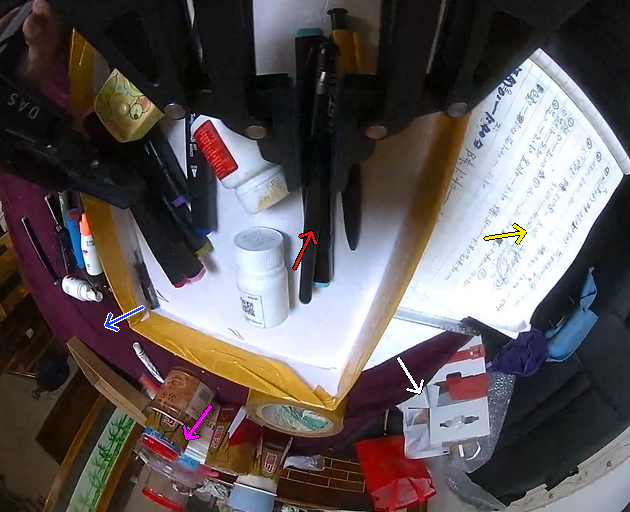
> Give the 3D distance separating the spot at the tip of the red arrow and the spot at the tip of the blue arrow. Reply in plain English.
The Euclidean distance from the spot at the tip of the red arrow to the spot at the tip of the blue arrow measures 0.431 m.
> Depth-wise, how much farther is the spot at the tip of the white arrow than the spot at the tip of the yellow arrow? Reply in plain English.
The additional distance from the camera to the spot at the tip of the white arrow, beyond the spot at the tip of the yellow arrow, is 0.465 m.
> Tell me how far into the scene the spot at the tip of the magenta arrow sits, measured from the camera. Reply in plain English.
The depth of the spot at the tip of the magenta arrow is 0.262 m.
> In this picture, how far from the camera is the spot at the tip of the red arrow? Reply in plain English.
The spot at the tip of the red arrow lies at roughly 0.132 m from the camera.
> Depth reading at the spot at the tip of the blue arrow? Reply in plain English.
The picture puts the spot at the tip of the blue arrow at a depth of 0.339 m.
